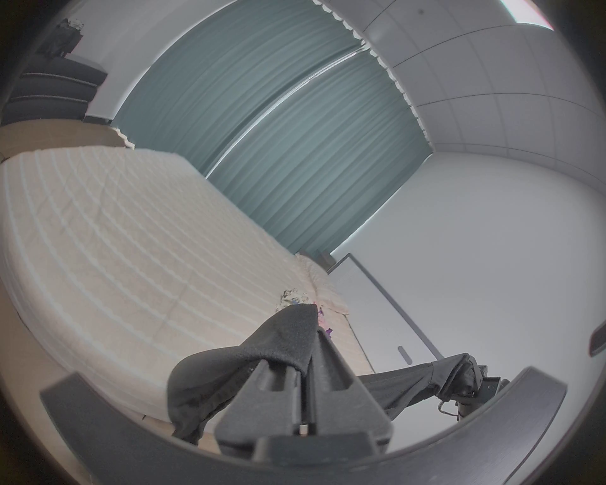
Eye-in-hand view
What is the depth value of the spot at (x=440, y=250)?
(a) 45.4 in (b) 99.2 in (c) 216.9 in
a
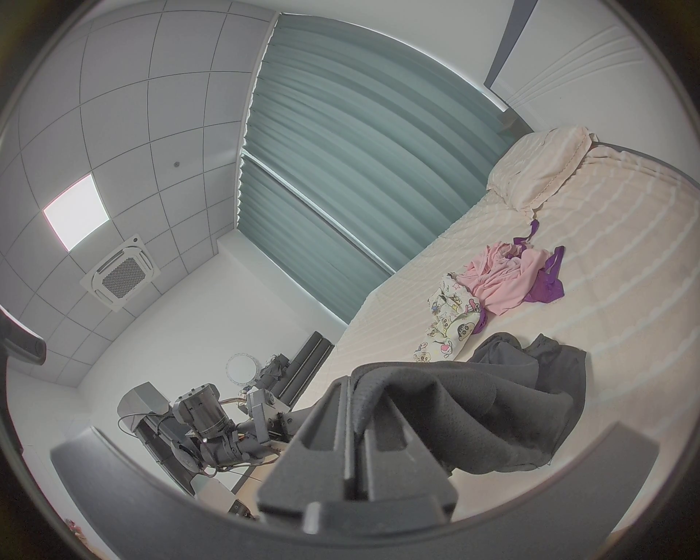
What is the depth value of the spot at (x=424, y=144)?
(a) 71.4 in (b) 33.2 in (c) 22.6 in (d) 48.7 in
d
